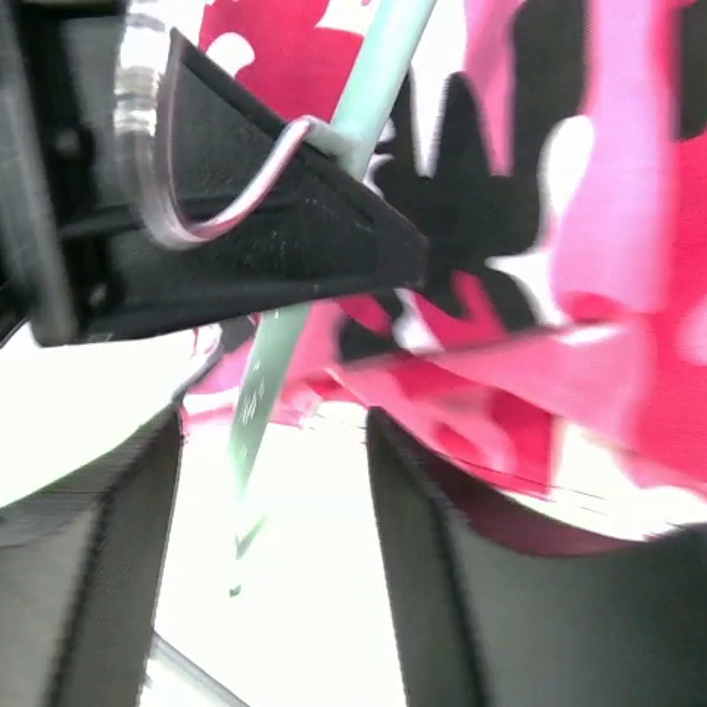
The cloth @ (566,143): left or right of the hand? right
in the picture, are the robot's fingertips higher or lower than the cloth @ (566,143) lower
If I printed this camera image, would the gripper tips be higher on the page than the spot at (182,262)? no
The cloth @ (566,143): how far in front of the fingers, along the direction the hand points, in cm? 8.9
